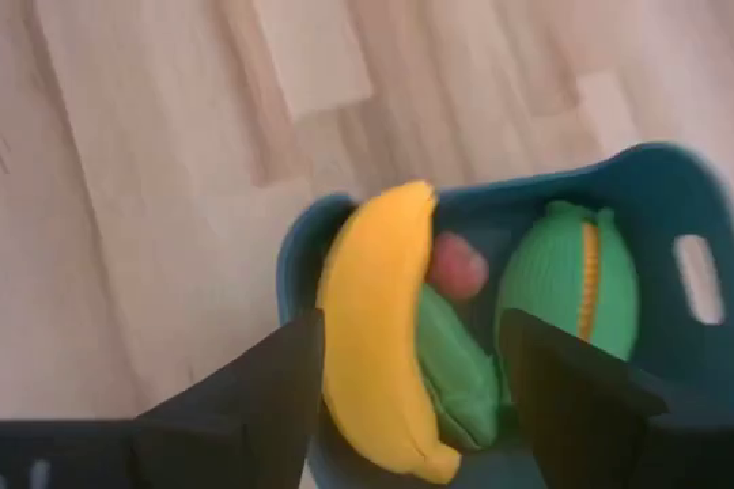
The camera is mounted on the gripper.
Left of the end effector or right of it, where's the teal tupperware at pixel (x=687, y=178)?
right
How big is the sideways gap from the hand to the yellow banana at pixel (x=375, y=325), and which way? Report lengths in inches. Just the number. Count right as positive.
-0.4
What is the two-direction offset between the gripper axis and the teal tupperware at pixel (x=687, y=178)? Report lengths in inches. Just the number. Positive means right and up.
[4.2, 0.9]
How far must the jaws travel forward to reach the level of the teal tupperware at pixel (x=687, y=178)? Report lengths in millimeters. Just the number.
68
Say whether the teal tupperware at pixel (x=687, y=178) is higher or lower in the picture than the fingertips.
higher
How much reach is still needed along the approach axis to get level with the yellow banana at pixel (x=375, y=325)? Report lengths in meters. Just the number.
0.017
